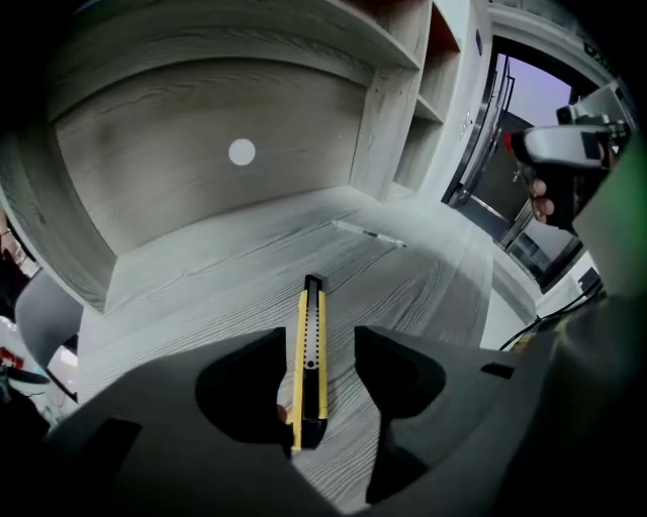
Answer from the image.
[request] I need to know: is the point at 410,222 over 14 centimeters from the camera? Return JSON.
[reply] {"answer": true}
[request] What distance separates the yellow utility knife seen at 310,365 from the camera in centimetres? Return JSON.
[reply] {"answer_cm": 11.8}
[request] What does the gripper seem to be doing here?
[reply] It seems to be picking up or placing a yellow and black utility knife at the desk.
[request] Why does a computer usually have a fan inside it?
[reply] The fan moves air through the computer to keep its parts from overheating.
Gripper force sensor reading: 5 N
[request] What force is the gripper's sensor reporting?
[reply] The gripper's force sensor is reporting 5 N.
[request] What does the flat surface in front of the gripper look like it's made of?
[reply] Wood or wood-grain laminate
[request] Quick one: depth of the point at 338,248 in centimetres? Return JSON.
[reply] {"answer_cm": 23.2}
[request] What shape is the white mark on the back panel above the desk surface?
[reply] Round, like a circle
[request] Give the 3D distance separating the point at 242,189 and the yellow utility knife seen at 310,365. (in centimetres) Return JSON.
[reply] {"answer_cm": 31.7}
